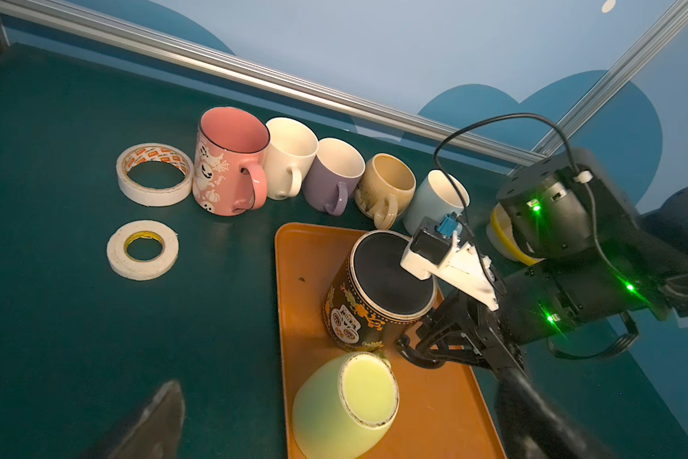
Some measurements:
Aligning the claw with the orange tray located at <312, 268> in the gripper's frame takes 0.035 m to the left and 0.183 m down.
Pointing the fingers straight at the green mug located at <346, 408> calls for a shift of 0.007 m to the right and 0.157 m down.
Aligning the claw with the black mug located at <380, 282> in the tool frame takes 0.045 m to the right and 0.129 m down.
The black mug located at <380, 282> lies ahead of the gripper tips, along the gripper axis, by 0.195 m.
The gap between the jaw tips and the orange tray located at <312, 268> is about 0.343 m.
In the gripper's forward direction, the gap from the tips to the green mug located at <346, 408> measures 0.089 m.
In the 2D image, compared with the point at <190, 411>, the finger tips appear higher.
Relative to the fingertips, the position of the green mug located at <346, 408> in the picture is lower.
